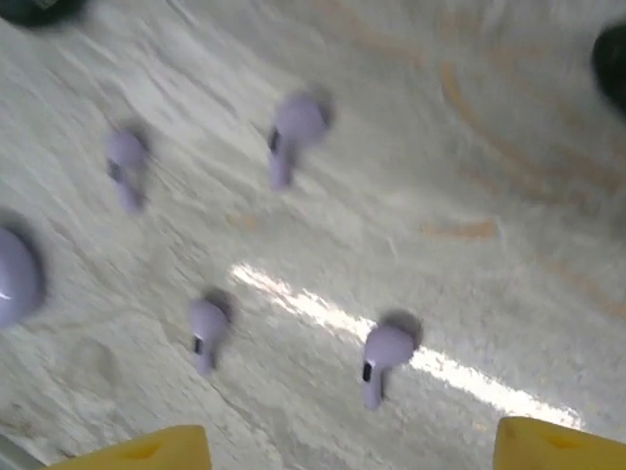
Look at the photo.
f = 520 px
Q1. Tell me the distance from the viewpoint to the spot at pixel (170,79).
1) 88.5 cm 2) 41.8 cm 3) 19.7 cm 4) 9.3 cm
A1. 3)

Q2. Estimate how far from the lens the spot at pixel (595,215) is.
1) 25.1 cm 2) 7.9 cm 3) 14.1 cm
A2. 3)

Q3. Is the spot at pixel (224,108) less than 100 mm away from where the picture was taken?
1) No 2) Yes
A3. 1)

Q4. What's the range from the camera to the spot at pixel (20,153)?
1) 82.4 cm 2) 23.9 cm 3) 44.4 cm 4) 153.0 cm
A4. 2)

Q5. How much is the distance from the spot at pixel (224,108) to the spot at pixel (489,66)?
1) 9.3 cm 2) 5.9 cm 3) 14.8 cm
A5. 1)

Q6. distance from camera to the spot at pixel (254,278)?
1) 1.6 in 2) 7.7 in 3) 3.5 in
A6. 2)

